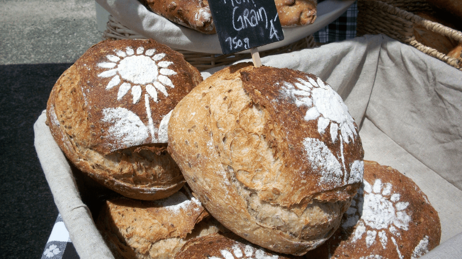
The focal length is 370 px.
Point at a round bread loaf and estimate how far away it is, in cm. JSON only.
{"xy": [269, 154], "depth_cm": 36.7}
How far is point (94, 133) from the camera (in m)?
0.40
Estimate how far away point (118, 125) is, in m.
0.40
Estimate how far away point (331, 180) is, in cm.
37.5
